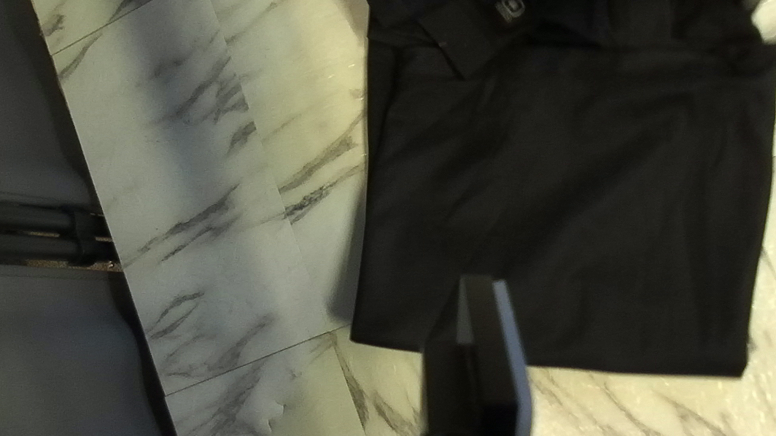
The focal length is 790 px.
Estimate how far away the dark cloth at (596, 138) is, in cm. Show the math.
True size ≈ 27.1 cm
Edges: (368, 138), (771, 138)
Apparent size = 771 - 368 = 403 px
Depth = focal length × true size / apparent size = 790 × 27.1 / 403 = 53.1 cm
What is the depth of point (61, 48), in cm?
67.4
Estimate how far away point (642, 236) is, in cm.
52.2
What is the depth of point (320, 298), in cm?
61.0
